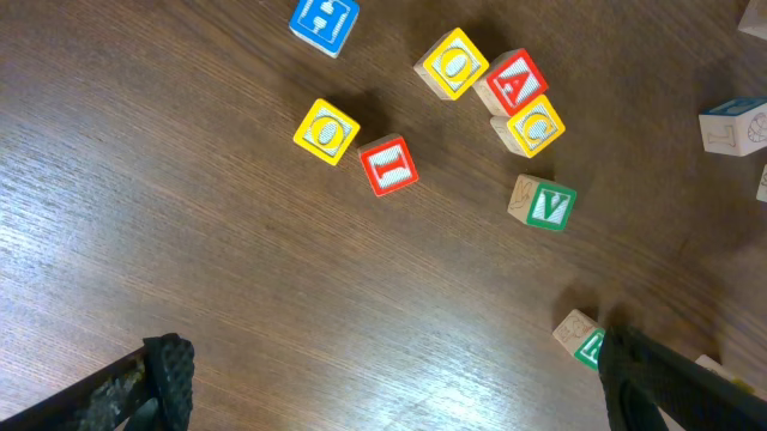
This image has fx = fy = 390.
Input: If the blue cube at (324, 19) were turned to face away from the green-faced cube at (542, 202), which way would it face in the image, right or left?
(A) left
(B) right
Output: A
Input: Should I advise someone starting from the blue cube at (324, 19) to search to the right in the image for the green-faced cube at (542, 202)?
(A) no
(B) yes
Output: B
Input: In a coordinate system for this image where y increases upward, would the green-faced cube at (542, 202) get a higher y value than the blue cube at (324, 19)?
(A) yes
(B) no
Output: B
